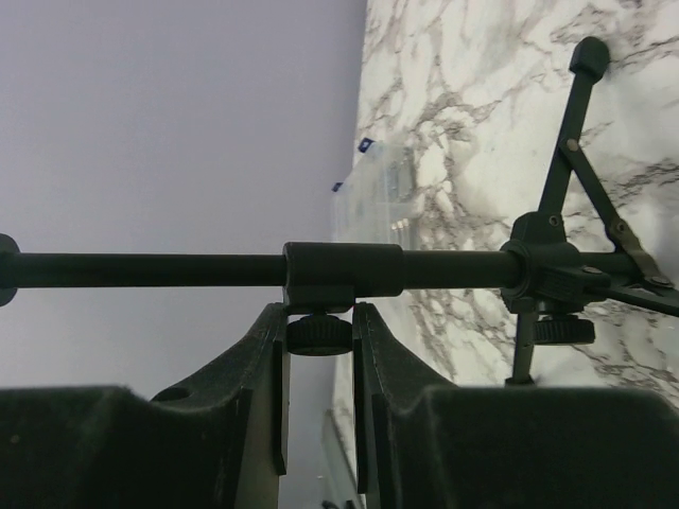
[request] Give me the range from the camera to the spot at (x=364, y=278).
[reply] 137 mm
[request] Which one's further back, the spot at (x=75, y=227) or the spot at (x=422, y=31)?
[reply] the spot at (x=75, y=227)
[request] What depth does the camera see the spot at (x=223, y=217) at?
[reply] 653 mm
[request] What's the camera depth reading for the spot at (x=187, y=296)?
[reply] 674 mm
